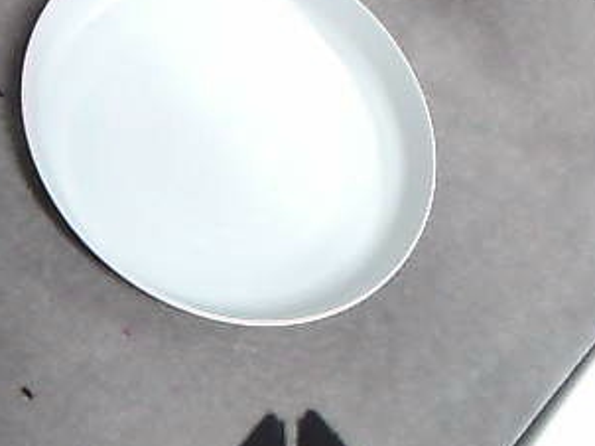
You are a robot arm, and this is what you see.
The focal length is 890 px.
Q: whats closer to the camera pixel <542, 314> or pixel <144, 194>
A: pixel <144, 194>
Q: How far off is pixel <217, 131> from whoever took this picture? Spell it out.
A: forty centimetres
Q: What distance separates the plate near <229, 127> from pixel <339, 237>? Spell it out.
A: seven centimetres
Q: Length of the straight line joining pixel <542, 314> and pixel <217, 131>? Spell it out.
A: eighteen centimetres
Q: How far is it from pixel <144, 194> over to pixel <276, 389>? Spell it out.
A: ten centimetres
